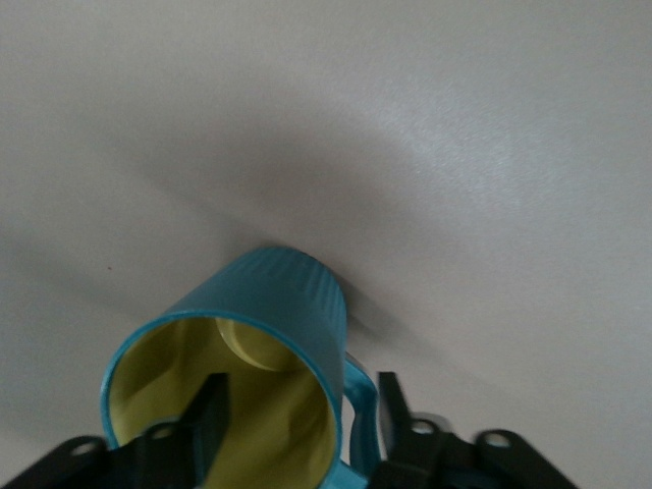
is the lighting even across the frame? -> No, it's dim with soft shadows and a brighter sheen toward the upper right.
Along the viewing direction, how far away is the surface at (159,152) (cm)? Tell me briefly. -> Maybe 19.9 centimeters.
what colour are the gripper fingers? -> The gripper fingers are black.
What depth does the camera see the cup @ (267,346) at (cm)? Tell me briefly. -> It's roughly 21.4 centimeters from the lens.
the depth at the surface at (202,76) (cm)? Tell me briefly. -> It's 18.8 centimeters away.
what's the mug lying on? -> It's lying on its side on a plain, pale surface.
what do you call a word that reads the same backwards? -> a palindrome
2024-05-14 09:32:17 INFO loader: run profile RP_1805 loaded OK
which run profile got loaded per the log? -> RP_1805
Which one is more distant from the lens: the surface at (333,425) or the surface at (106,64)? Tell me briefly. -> The surface at (106,64) is further away.
